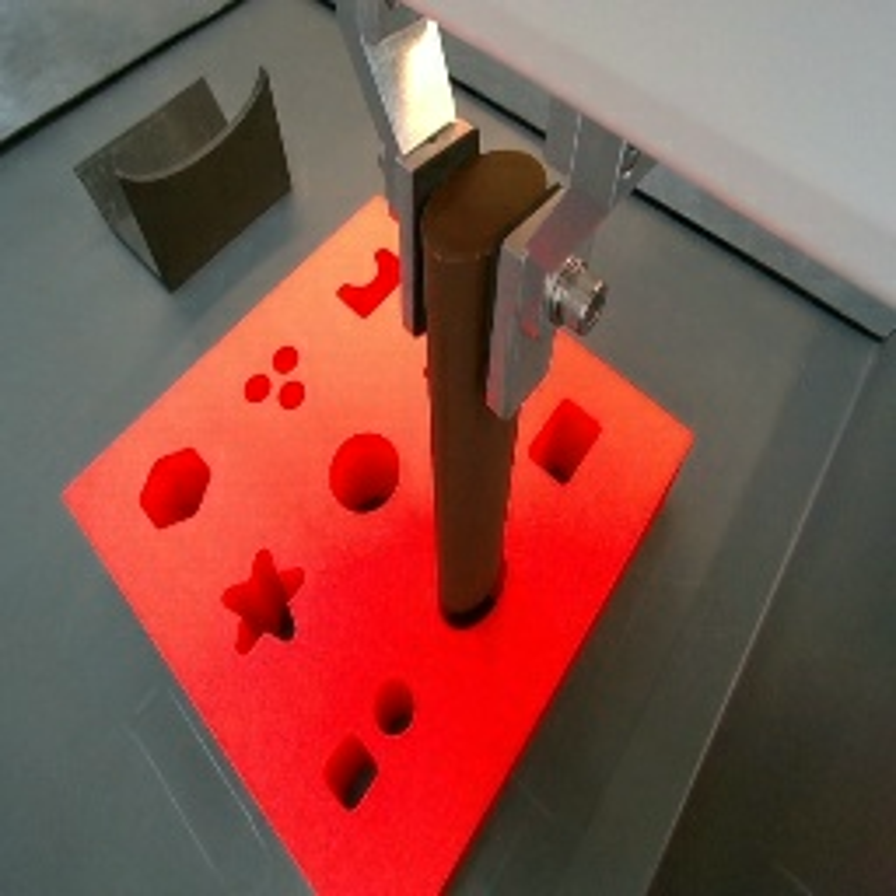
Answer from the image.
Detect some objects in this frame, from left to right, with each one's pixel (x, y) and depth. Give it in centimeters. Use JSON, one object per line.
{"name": "brown curved block", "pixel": [187, 180], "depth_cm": 37.5}
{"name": "red board with holes", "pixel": [267, 523], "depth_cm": 26.2}
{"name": "brown curved block", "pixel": [467, 222], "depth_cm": 11.8}

